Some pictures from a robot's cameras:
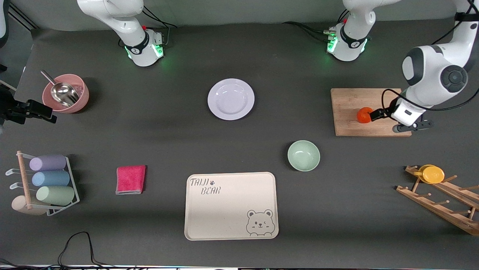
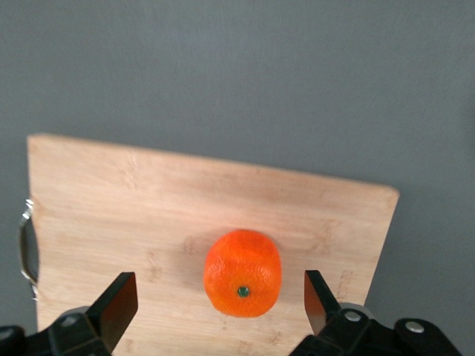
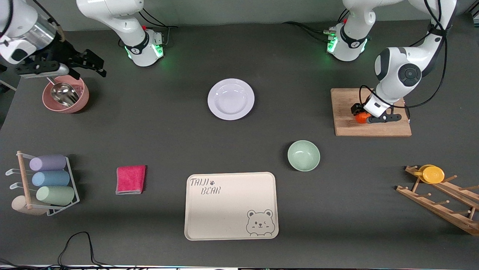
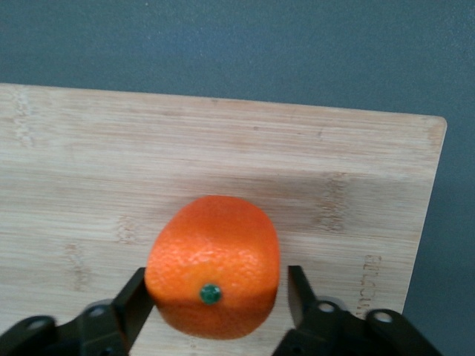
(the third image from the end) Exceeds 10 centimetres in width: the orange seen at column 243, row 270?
No
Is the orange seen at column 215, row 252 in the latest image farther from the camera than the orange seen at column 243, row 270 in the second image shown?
No
